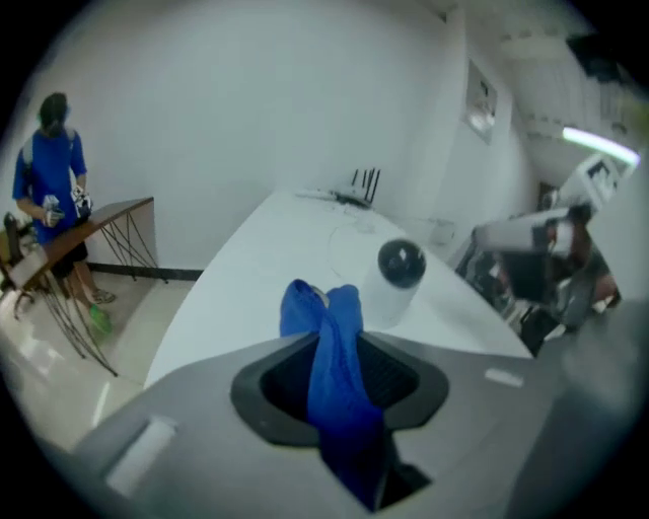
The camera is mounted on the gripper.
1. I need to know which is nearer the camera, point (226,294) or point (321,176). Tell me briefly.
Point (226,294).
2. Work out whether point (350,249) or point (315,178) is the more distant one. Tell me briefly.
It would be point (315,178).
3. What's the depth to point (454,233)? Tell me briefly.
Roughly 114.8 centimeters.
